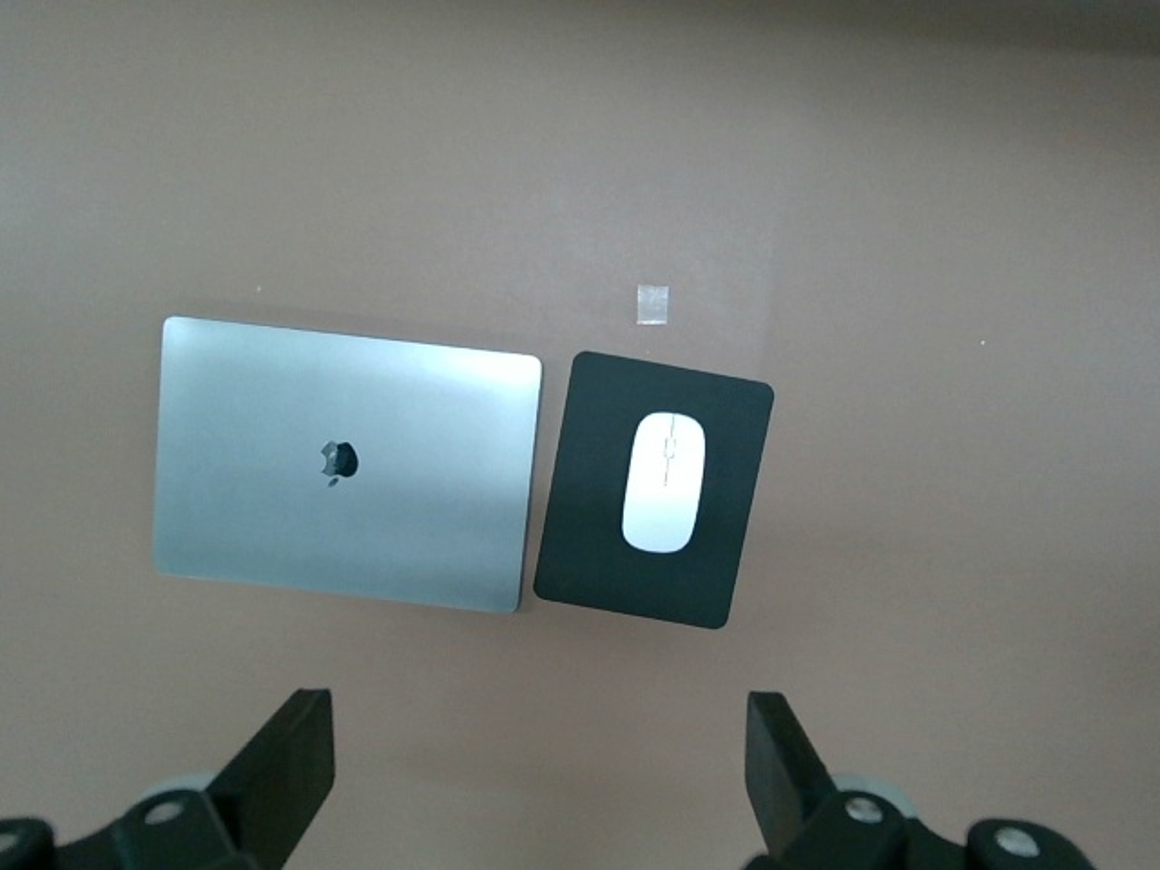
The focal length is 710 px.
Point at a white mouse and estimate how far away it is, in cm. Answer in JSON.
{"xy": [666, 466], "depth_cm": 56.5}
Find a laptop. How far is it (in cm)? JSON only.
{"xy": [332, 463], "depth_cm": 56.0}
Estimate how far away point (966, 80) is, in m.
0.53
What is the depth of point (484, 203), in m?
0.55
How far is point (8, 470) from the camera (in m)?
0.57
